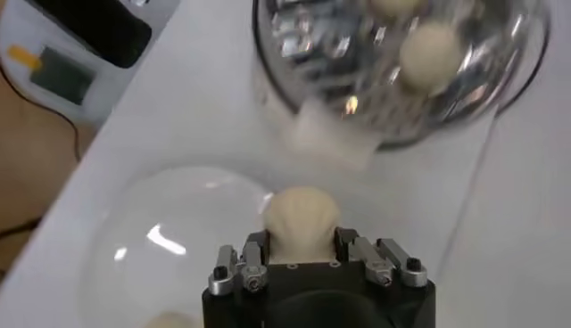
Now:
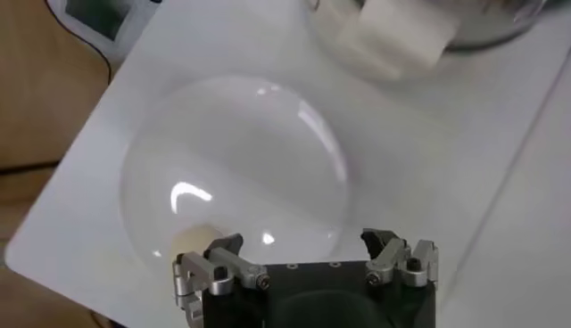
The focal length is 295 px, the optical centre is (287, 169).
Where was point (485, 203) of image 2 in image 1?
[438, 259]
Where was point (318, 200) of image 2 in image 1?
hidden
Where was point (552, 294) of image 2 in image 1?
out of view
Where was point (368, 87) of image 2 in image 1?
[320, 162]
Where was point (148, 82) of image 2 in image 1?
[109, 175]
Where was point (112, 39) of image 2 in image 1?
[79, 103]
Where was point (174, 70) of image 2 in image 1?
[134, 162]
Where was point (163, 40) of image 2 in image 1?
[123, 134]
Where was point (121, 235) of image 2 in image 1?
out of view
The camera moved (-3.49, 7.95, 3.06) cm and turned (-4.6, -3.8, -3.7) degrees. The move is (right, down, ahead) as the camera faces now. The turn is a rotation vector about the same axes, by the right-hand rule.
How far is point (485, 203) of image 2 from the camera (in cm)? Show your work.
In image 1: (438, 259)
Lens distortion: small
Corrected for the turn = (438, 259) rotated by (4.6, 3.8, 3.7) degrees = (454, 247)
Disparity in y = 247 - 203 = 44 px
Pixels from centre = 247 - 169 = 78 px
Depth = (focal length × move down - pixels from centre × move ahead) / disparity = (295 × 7.95 - 78 × 3.06) / 44 = (2345.25 - 238.68) / 44 = 2106.57 / 44 = 47.9 cm
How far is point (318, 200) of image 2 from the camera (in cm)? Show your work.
In image 1: hidden, so can't triangulate
Estimated depth ≈ 43.2 cm
